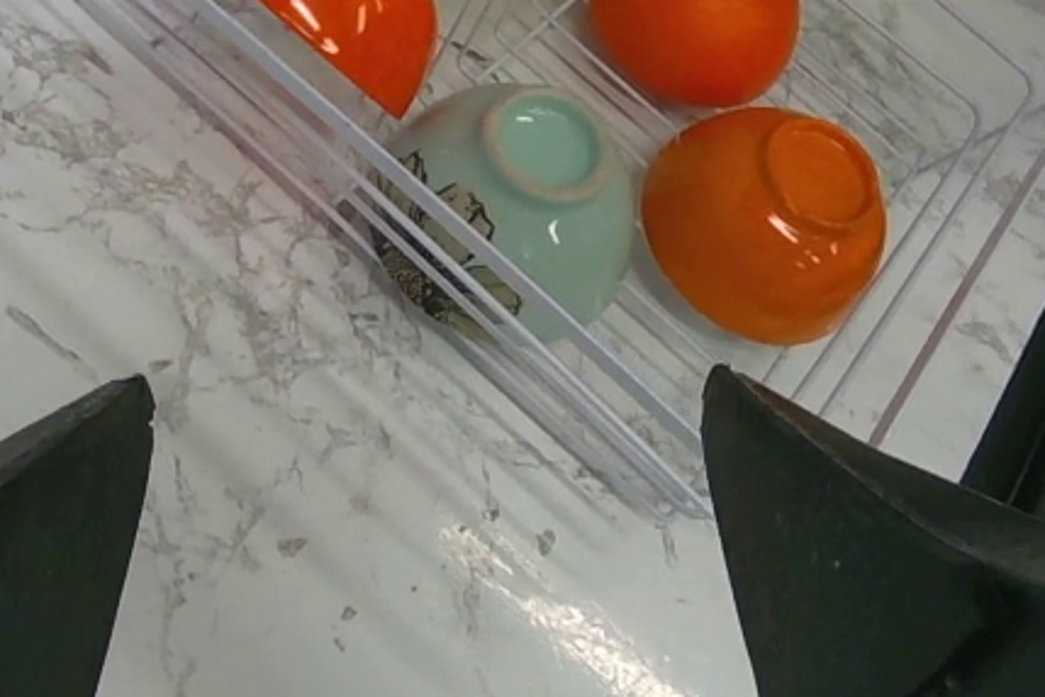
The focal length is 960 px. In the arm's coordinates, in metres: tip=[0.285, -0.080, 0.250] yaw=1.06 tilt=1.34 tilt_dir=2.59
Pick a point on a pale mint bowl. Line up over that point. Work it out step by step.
Pale mint bowl: pixel (520, 191)
Going straight down, the gripper lands at: (325, 604)
Offset right in the picture ≈ 0.062 m
Offset up in the picture ≈ 0.138 m
Picture right, in the arm's axes = (cos(yaw), sin(yaw)) = (cos(1.06), sin(1.06)) = (0.489, 0.872)
Picture up, in the arm's axes = (-sin(yaw), cos(yaw)) = (-0.872, 0.489)
Move = offset right · picture right + offset up · picture up = 0.062 · (0.489, 0.872) + 0.138 · (-0.872, 0.489) = (-0.090, 0.122) m
New position = tip + move = (0.285, -0.080) + (-0.090, 0.122) = (0.195, 0.042) m
Distance to move = √((-0.090)² + 0.122²) = 0.152 m
Already lined up (within 0.02 m)? 0.152 ≥ 0.02, so no
